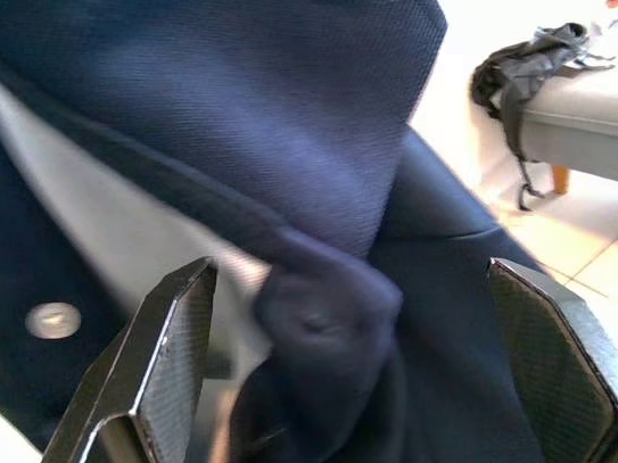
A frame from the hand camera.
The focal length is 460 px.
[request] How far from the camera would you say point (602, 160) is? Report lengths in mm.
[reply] 887 millimeters
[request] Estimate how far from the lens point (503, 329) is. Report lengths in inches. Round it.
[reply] 4 inches
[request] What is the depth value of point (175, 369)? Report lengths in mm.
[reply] 81 millimeters
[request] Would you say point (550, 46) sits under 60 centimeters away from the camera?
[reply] no
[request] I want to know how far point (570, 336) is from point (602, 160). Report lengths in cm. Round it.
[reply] 98 centimeters
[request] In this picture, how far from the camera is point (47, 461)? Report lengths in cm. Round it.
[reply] 6 centimeters
